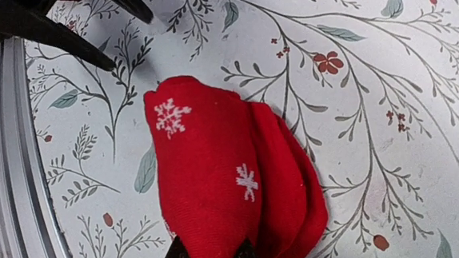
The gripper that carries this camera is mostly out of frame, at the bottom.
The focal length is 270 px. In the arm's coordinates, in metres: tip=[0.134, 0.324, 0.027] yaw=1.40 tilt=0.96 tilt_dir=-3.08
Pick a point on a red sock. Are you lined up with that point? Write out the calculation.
Red sock: at (199, 122)
Going straight down, the gripper lands at: (212, 246)
Offset right in the image ≈ 0.004 m
Offset up in the image ≈ 0.041 m
Image right, in the arm's axes = (cos(yaw), sin(yaw)) = (cos(1.40), sin(1.40)) = (0.170, 0.985)
Image up, in the arm's axes = (-sin(yaw), cos(yaw)) = (-0.985, 0.170)
Move = offset right × image right + offset up × image up = 0.004 × (0.170, 0.985) + 0.041 × (-0.985, 0.170) = (-0.040, 0.011) m
New position = tip + move = (0.134, 0.324) + (-0.040, 0.011) = (0.094, 0.335) m
Length of the move = √((-0.040)² + 0.011²) = 0.041 m
Lined up (within 0.02 m)? 0.041 ≥ 0.02, so no
